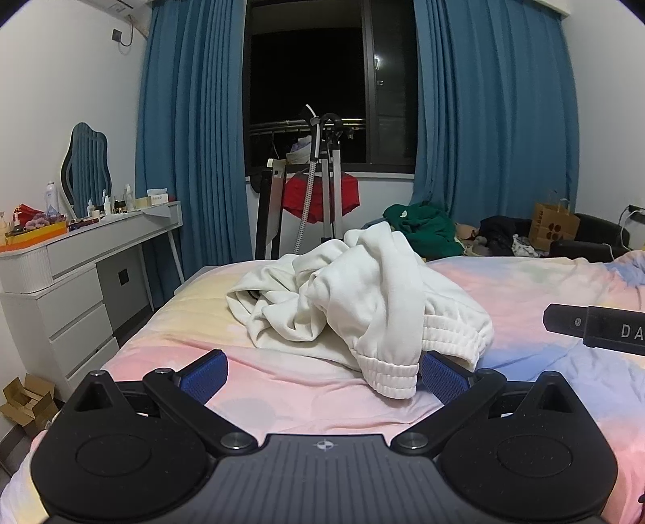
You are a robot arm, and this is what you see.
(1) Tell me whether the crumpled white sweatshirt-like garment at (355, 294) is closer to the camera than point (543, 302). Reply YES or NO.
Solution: YES
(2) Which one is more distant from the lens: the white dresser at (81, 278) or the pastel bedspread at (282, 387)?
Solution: white dresser
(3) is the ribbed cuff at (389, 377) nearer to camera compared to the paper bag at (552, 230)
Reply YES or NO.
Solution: YES
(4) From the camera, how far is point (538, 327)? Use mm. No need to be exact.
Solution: 481
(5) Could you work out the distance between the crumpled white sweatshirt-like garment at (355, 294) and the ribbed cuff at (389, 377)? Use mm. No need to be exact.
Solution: 108
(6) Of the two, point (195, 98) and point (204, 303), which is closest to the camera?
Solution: point (204, 303)
